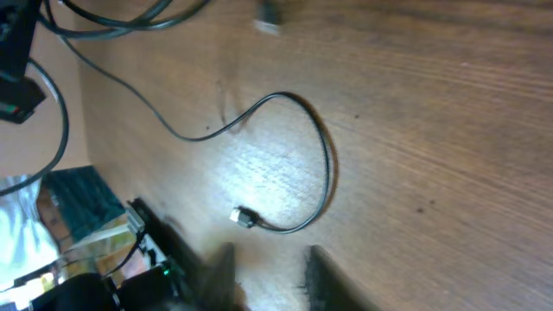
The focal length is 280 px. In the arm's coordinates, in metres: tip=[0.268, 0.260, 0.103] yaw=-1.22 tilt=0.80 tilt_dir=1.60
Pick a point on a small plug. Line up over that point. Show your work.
Small plug: at (244, 216)
Going straight down, the gripper lands at: (401, 186)
Offset right in the picture ≈ -0.150 m
Offset up in the picture ≈ -0.066 m
Picture right, in the arm's axes = (cos(yaw), sin(yaw)) = (cos(-1.22), sin(-1.22)) = (0.344, -0.939)
Picture up, in the arm's axes = (-sin(yaw), cos(yaw)) = (0.939, 0.344)
Move = offset right * picture right + offset up * picture up = -0.150 * (0.344, -0.939) + (-0.066) * (0.939, 0.344) = (-0.114, 0.118) m
Target = tip + move = (0.268, 0.260) + (-0.114, 0.118) = (0.154, 0.378) m
Distance to move = sqrt((-0.114)^2 + 0.118^2) = 0.164 m
Lined up before moving (within 0.02 m)? 0.164 >= 0.02, so no
